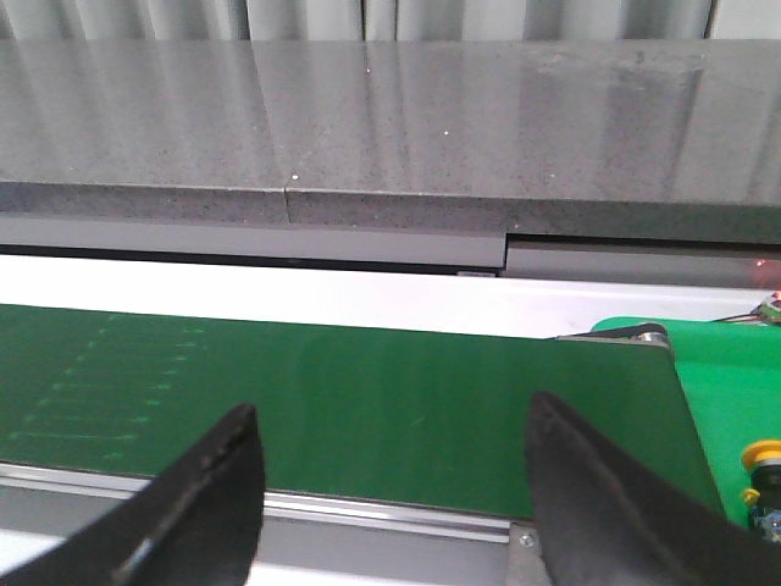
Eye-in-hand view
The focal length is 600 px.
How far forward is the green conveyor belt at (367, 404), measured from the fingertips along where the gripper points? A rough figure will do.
9 in forward.
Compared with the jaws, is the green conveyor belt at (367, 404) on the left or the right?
Easy: left.
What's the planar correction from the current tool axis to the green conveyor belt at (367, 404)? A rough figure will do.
Go 1 in left and 6 in down.
